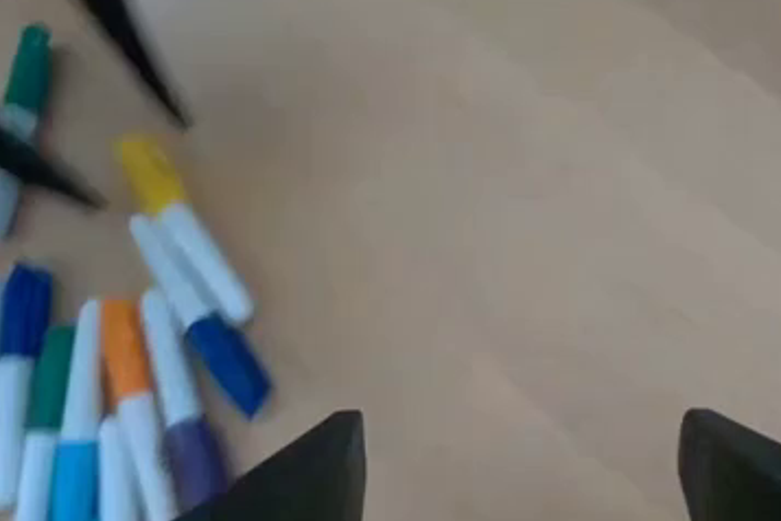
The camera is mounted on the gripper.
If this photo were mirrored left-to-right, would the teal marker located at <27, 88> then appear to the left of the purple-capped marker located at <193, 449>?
no
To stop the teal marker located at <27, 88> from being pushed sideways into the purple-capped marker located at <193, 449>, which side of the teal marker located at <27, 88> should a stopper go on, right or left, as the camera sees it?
right
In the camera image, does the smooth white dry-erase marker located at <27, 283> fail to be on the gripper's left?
no
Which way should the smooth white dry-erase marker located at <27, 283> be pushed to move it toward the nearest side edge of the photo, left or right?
left
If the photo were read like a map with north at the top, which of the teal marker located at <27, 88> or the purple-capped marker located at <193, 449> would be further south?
the purple-capped marker
